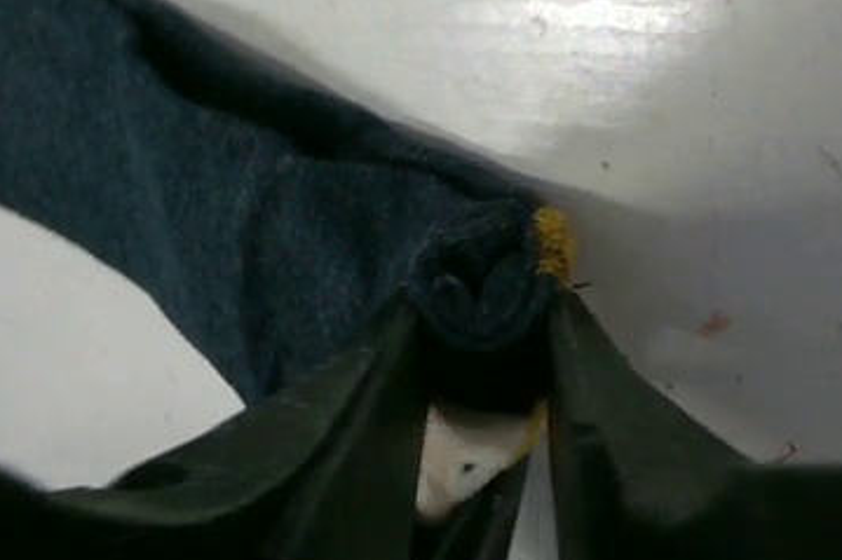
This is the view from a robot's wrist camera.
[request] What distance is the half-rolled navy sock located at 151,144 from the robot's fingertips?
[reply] ~3.1 inches
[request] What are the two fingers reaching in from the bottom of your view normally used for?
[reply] They are normally used for grasping and holding objects.
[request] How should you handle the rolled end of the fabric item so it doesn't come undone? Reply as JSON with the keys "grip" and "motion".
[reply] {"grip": "pinch the rolled end gently but firmly from both sides", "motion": "move slowly and keep the roll closed so it doesn't unwind"}
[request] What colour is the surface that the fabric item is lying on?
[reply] The surface is white.
